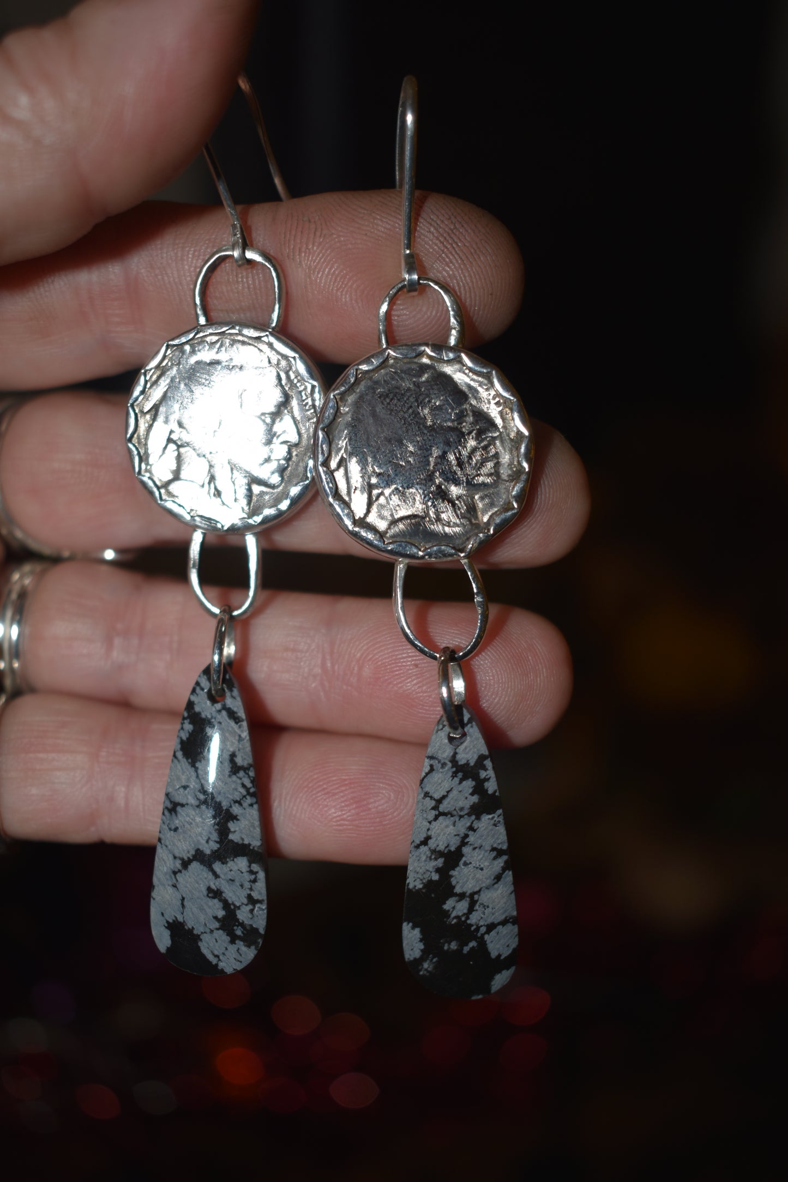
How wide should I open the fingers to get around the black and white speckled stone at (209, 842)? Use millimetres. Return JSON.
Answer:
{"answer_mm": 10}
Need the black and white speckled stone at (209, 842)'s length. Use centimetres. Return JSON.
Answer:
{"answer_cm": 3.1}
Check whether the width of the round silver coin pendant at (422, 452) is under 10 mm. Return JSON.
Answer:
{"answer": false}
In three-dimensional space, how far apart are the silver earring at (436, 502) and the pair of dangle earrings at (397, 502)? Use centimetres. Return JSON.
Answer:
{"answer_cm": 0.4}
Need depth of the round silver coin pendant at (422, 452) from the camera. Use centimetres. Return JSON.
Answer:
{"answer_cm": 10.0}
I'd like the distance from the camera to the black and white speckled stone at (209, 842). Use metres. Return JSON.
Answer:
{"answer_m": 0.103}
